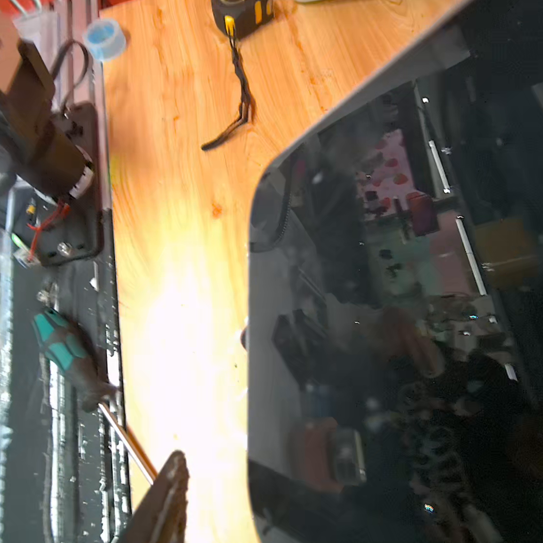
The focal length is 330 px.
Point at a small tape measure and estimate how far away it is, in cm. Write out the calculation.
Position in the image: (247, 18)
Edge pixels: (214, 18), (272, 18)
Apparent size = 272 - 214 = 58 px
Real size ≈ 7.3 cm
Distance from the camera = focal length · real size / apparent size = 330 · 7.3 / 58 = 41.5 cm
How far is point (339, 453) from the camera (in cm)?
14.2
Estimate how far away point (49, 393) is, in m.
0.316
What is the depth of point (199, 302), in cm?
31.8
